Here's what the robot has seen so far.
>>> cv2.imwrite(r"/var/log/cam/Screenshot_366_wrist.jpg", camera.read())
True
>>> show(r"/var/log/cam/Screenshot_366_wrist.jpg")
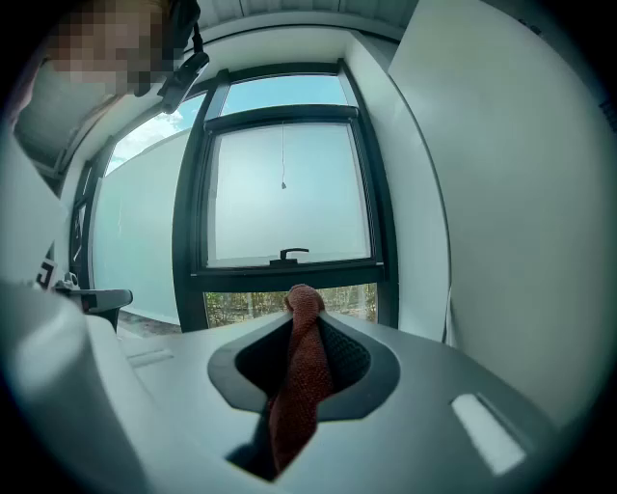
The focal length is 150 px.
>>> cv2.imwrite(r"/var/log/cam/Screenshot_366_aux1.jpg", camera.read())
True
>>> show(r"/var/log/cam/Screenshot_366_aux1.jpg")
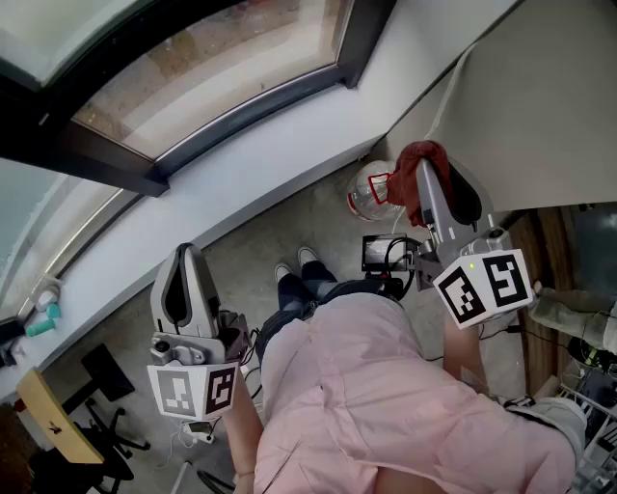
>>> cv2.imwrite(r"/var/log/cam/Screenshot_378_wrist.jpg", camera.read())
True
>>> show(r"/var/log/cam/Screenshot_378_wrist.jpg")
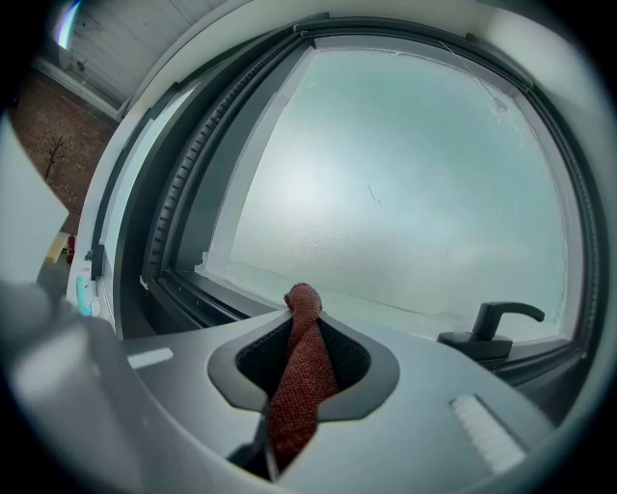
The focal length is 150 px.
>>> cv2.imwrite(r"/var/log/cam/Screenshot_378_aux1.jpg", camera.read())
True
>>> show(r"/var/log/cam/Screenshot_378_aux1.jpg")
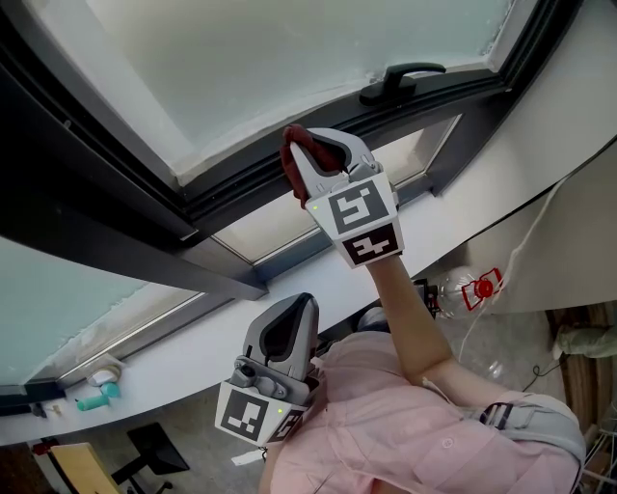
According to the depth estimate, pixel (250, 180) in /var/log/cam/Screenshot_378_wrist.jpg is 21.3 centimetres from the camera.
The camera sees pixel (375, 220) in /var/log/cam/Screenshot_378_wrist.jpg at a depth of 15.8 centimetres.
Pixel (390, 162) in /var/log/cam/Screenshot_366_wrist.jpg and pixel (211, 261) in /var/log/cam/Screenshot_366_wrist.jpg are 93.0 centimetres apart.
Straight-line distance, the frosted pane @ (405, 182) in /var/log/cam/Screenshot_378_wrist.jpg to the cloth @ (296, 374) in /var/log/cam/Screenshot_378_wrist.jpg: 21.6 centimetres.
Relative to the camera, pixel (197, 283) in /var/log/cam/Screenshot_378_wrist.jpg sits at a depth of 15.3 centimetres.
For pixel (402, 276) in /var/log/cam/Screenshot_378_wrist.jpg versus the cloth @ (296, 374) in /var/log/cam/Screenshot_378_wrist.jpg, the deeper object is pixel (402, 276) in /var/log/cam/Screenshot_378_wrist.jpg.
